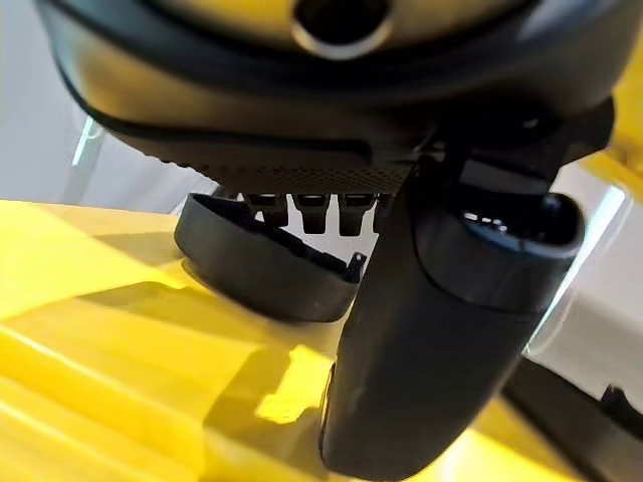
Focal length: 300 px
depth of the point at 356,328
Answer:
7.5 cm.
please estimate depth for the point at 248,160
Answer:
7.1 cm.
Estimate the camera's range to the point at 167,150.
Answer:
6.5 cm.
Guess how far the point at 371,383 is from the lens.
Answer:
7.3 cm.
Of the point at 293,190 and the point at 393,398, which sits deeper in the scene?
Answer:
The point at 293,190.
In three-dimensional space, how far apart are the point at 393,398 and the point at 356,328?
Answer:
1.8 cm.
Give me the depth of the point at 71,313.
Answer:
11.3 cm.
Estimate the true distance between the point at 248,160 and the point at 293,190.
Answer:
2.5 cm.
